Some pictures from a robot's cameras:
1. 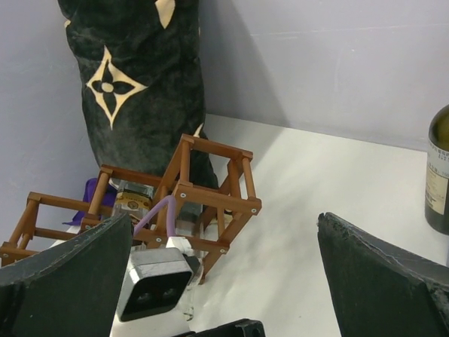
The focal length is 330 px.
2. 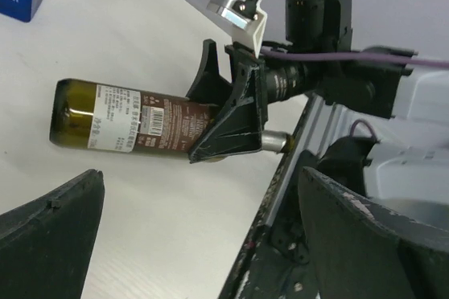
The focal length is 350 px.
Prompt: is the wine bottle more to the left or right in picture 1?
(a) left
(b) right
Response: b

